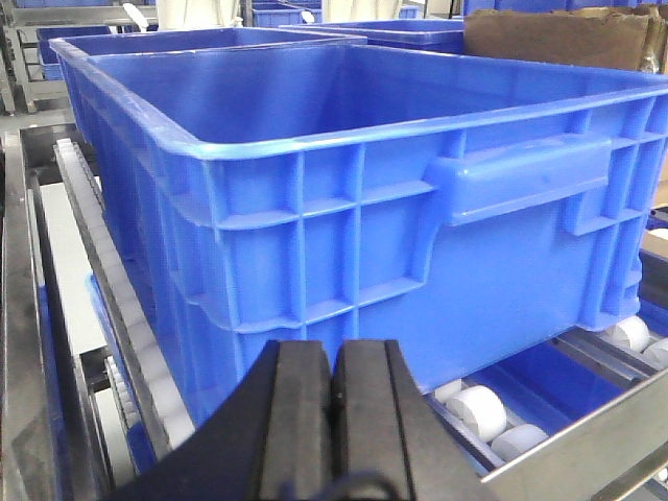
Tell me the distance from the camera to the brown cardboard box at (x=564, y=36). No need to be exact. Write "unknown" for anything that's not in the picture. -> About 536 mm.
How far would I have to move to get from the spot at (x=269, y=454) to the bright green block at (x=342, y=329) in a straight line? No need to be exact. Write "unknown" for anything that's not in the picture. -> unknown
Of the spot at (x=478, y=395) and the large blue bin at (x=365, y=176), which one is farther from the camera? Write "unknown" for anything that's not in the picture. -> The spot at (x=478, y=395).
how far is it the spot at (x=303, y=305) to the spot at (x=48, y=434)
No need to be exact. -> About 153 mm.
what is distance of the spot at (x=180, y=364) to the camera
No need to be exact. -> About 306 mm.
